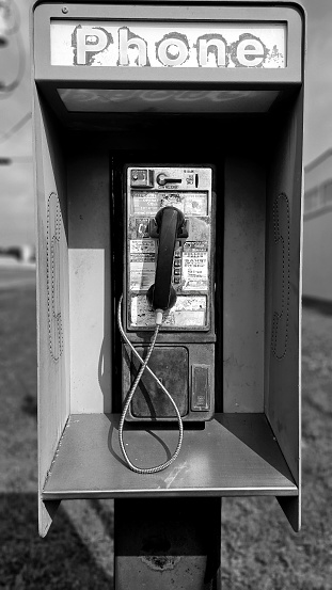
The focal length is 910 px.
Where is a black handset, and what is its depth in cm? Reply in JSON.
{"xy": [166, 255], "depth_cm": 176.0}
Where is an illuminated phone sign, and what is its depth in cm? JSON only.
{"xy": [167, 44], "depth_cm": 162.5}
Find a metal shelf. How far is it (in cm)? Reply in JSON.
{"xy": [193, 469], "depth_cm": 173.1}
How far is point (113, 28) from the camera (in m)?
1.63
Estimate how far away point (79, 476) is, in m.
1.70
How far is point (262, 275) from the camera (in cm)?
201.6
